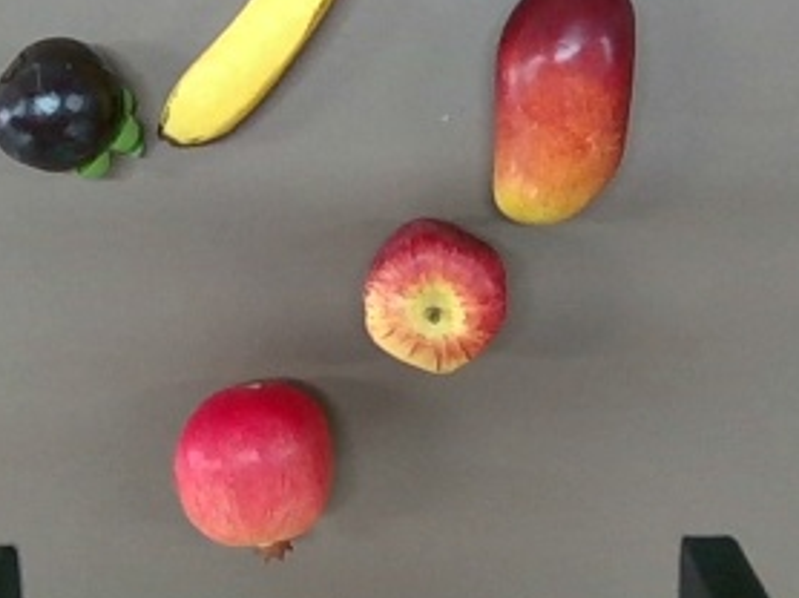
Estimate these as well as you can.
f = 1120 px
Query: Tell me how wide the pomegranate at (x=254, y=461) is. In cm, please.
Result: Around 7.7 cm, I'd say.
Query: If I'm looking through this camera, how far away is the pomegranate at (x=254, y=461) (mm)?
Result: It's roughly 522 mm from the lens.
